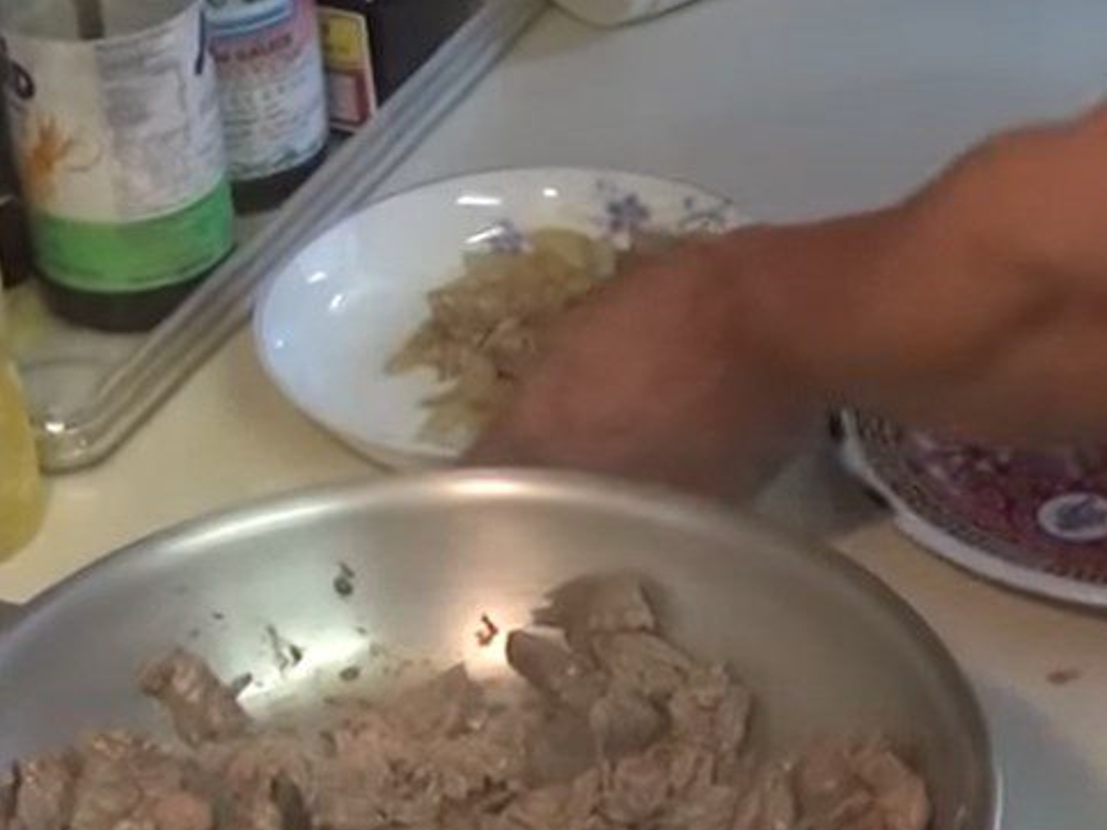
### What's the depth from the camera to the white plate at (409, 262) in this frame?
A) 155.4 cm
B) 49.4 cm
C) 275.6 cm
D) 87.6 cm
A) 155.4 cm

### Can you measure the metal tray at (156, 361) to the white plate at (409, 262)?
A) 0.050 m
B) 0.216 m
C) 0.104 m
C) 0.104 m

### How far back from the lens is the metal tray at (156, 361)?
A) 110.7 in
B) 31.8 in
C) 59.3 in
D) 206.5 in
C) 59.3 in

